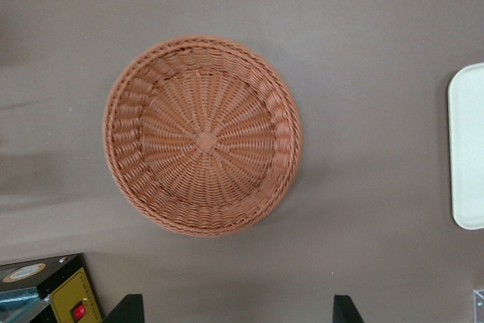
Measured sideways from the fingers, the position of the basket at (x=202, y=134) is 0.086 metres to the left.
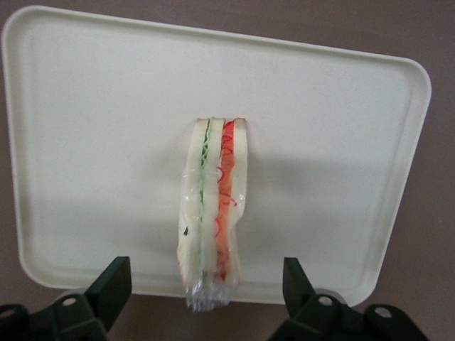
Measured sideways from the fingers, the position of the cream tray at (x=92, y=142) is 0.115 metres to the left.
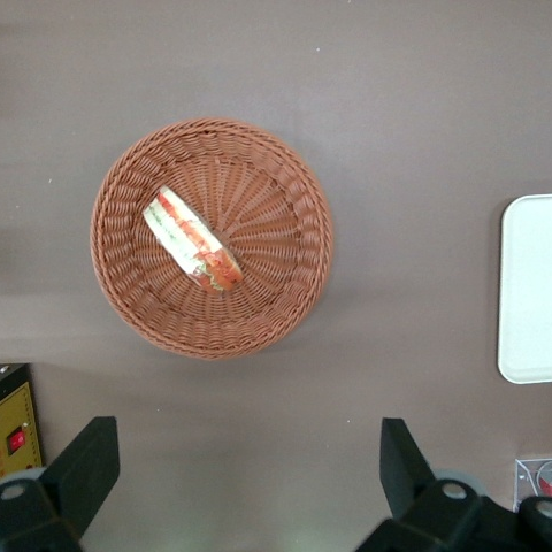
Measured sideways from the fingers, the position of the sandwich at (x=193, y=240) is 0.087 metres to the left.
